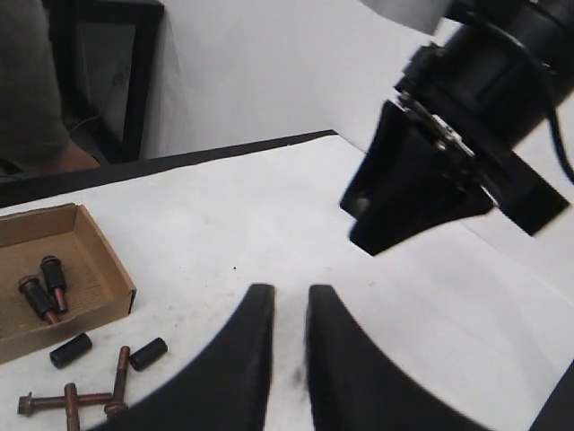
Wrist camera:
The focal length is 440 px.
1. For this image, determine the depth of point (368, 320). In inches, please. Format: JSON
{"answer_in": 22.5}
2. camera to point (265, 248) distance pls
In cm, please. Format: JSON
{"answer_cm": 62.5}
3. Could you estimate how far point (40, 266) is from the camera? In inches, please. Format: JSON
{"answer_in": 19.0}
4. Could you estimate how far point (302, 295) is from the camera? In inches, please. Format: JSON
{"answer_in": 22.5}
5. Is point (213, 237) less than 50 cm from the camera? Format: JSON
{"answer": false}
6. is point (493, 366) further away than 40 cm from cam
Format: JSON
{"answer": true}
